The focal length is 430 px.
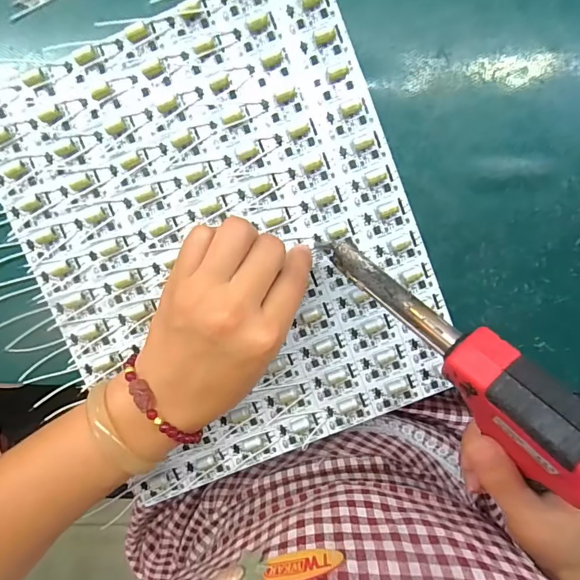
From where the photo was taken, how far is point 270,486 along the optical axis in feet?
1.09

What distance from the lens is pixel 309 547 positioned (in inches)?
8.71

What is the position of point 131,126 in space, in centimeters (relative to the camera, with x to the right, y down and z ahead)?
(-10.1, -10.3, 27.1)

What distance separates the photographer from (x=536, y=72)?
0.911 feet

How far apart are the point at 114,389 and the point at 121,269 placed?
8.2 centimetres

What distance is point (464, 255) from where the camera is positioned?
288 millimetres

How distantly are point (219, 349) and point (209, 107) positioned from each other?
0.16 meters

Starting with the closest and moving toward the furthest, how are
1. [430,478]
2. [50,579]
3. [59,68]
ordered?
[59,68]
[430,478]
[50,579]

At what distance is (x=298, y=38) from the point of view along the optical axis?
27.0 centimetres

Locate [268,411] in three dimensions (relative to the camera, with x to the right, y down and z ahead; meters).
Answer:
(-0.015, 0.084, 0.291)

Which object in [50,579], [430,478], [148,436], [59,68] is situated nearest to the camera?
[148,436]

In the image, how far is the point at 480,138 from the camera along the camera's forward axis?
28.0 cm

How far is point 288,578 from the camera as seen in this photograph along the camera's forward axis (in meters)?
0.20

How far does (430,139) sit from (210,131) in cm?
14.0

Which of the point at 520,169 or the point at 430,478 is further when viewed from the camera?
the point at 430,478

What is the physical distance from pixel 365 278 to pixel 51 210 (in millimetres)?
206

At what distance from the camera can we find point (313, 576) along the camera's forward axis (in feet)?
0.67

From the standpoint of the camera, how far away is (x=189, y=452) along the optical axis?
11.44 inches

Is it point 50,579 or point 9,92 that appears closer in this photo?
point 9,92

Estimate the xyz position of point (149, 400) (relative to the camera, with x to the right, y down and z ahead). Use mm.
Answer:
(-77, 60, 227)

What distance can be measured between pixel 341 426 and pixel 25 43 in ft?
1.05

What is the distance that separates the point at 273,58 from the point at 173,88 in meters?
0.07
